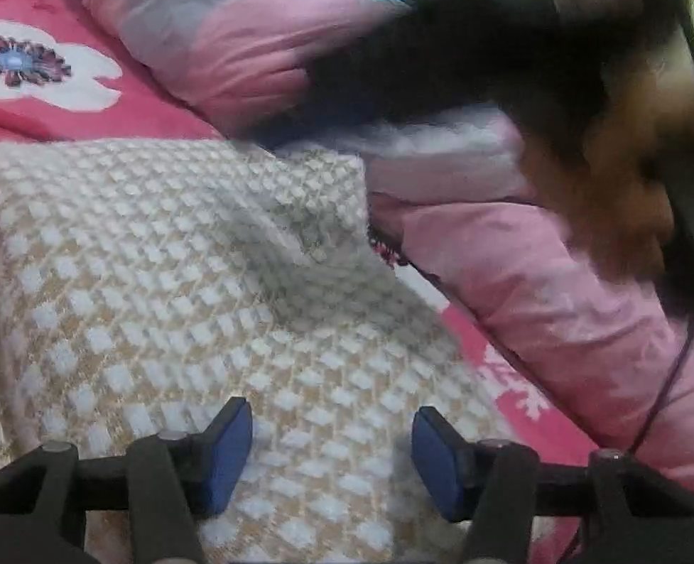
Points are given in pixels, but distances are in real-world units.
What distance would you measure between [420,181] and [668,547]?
0.375 m

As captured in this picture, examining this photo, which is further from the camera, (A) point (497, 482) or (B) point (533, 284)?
(B) point (533, 284)

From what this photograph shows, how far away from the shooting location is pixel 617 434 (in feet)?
1.243

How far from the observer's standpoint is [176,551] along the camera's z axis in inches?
2.52

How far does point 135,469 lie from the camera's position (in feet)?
0.285

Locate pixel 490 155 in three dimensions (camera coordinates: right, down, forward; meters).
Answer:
(0.112, -0.099, 0.395)

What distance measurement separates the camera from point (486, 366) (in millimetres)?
393

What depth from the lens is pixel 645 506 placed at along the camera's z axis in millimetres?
76

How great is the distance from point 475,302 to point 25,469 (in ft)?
1.237

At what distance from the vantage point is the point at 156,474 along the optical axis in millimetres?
86

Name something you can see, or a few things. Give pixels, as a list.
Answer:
- dangling cable (675, 369)
- pink quilt (575, 270)
- checked cream-and-tan garment (157, 292)

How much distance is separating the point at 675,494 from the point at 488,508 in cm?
3.5

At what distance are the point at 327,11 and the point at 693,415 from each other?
1.455 feet

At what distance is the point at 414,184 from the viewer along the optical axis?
16.36 inches

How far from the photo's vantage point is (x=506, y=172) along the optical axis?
0.400 m

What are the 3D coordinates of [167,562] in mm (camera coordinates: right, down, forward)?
(-24, 38, 61)

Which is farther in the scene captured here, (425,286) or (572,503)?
(425,286)

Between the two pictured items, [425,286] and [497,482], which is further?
[425,286]
